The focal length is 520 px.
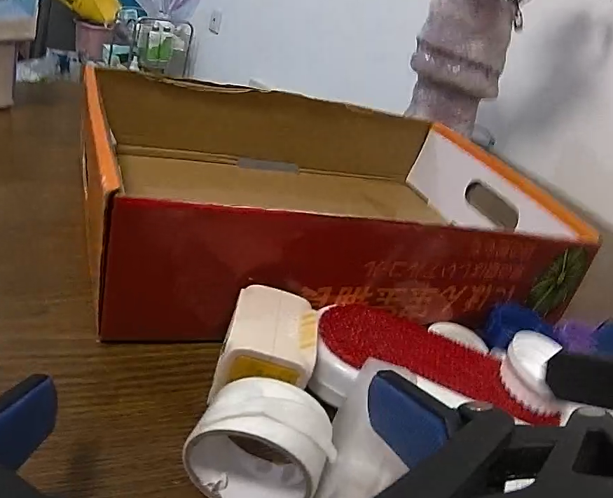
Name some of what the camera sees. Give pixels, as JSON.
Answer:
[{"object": "white ring-shaped fitting", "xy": [259, 450]}]

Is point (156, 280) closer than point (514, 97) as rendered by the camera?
Yes

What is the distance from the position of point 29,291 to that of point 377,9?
113.9 centimetres

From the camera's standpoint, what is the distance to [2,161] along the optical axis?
0.327 meters

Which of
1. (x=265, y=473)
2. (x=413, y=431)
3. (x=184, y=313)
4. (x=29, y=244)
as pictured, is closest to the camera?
(x=413, y=431)

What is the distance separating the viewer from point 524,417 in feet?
0.675

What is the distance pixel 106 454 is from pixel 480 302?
22.6 cm

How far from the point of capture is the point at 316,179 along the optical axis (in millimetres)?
457

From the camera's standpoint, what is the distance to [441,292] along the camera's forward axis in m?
0.280

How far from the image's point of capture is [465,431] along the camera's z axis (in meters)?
0.092

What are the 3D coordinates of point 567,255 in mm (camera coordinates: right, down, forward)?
(174, 4, 316)

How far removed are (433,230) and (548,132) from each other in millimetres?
673

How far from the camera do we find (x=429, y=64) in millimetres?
683

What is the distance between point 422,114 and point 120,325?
2.012 feet

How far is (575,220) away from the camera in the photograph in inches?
13.81

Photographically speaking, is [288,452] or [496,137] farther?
[496,137]

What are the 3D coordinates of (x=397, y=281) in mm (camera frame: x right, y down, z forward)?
(46, 16, 259)

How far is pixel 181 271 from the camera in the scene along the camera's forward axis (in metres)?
0.203
